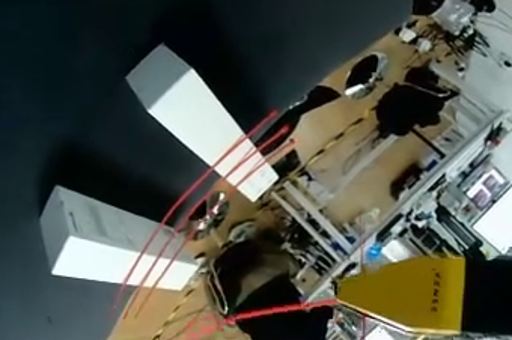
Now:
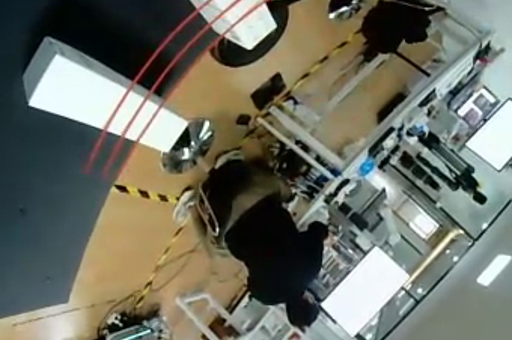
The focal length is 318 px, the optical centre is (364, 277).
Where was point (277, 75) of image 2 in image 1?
[293, 152]
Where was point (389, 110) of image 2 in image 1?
[401, 186]
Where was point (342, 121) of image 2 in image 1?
[355, 194]
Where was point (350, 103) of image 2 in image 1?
[363, 178]
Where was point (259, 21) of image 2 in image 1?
[262, 177]
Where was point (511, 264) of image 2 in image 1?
out of view
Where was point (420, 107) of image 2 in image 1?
[430, 192]
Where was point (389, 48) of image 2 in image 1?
[402, 131]
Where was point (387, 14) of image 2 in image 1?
[401, 99]
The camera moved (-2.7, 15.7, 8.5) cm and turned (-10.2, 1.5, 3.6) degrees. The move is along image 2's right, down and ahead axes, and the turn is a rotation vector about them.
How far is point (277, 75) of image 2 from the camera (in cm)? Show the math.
Match in image 1: (293, 152)
Lens distortion: too large to triangulate
Depth by eye ~ 162.5 cm
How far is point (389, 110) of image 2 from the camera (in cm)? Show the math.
Match in image 1: (401, 186)
Lens distortion: too large to triangulate
Depth by eye ~ 367.5 cm
